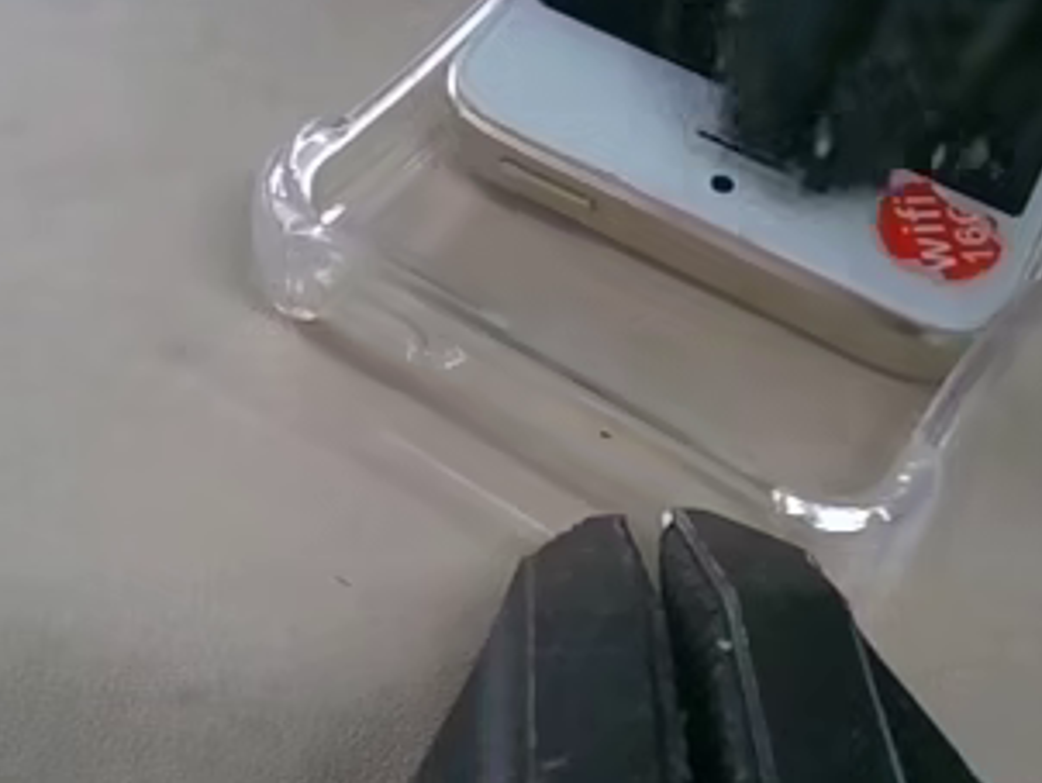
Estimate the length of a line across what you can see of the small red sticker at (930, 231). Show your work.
True span ≈ 1.1 cm
Edge pixels: (881, 199), (987, 270)
Span in pixels = √((987 − 881)² + (270 − 199)²) = 128 px
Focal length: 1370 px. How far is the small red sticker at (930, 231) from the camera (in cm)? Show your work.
Distance from the camera = focal length × true span / span in pixels = 1370 × 1.1 / 128 = 11.8 cm
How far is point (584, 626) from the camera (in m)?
0.075
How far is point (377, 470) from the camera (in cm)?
11.0
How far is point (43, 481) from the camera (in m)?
0.108
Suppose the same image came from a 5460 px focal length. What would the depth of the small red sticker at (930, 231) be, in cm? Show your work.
Distance from the camera = focal length × true span / span in pixels = 5460 × 1.1 / 128 = 46.9 cm
